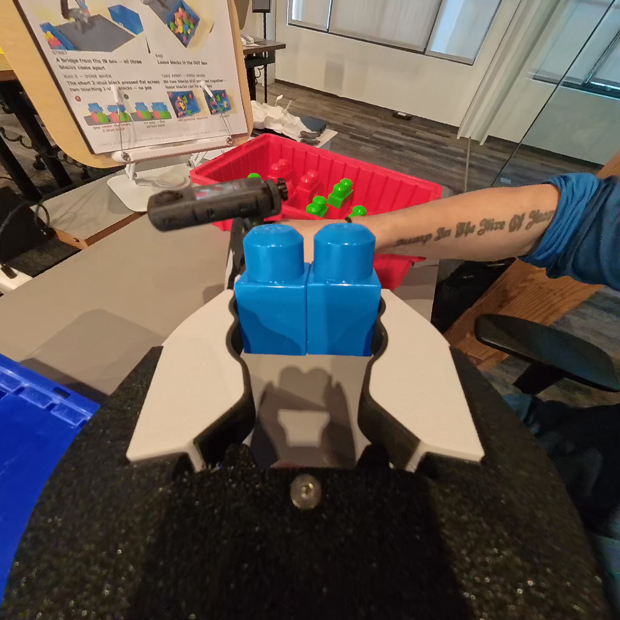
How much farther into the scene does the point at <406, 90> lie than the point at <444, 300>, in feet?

About 9.0 ft.

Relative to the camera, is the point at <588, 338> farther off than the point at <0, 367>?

Yes.

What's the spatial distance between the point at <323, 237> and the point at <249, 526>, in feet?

About 0.3 ft.

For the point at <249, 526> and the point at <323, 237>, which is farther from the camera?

The point at <323, 237>.

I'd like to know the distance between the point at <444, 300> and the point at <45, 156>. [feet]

About 7.8 ft.

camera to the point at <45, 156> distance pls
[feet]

About 5.0 ft.

